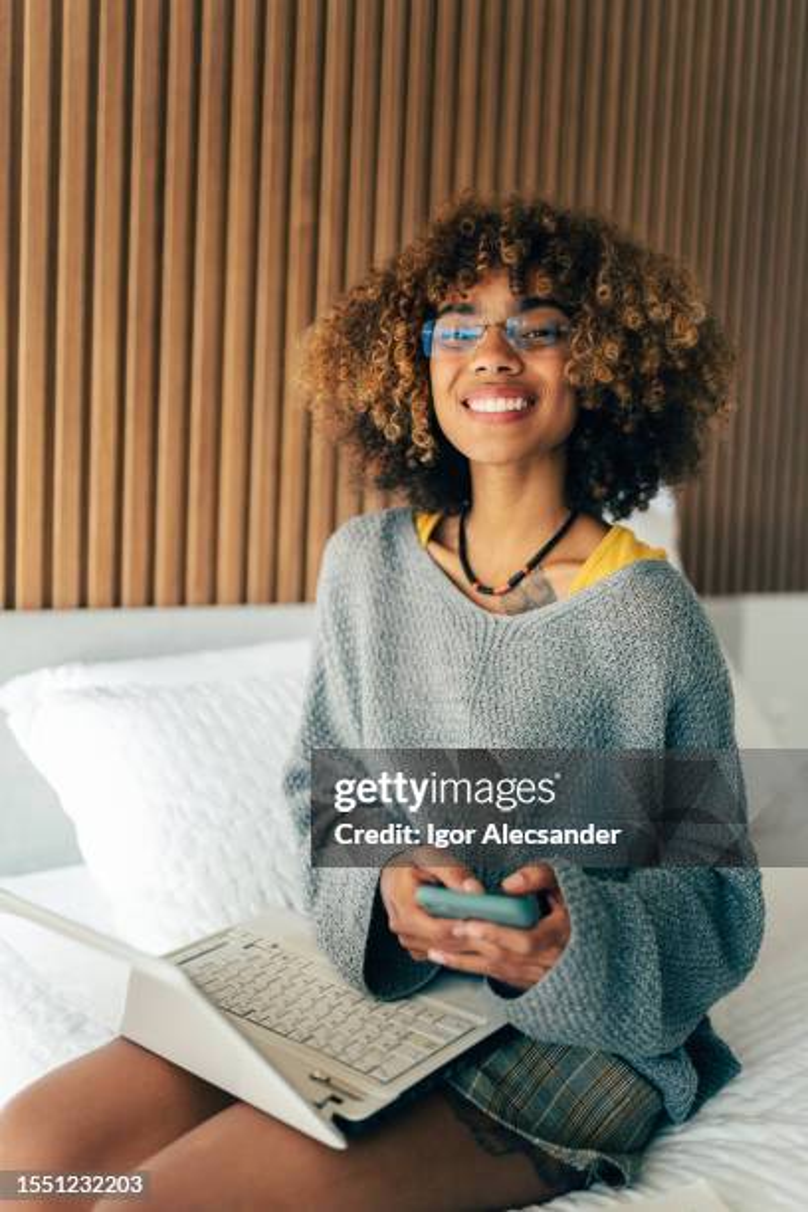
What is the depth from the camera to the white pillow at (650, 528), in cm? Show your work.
Edge pixels: (625, 520), (680, 569)
True size parallel to the image plane: about 13.2 cm
Size in pixels = sqrt((680 - 625)^2 + (569 - 520)^2) = 74 px
Focal length: about 1220 px
Distance = focal length * true size / size in pixels = 1220 * 13.2 / 74 = 217.6 cm
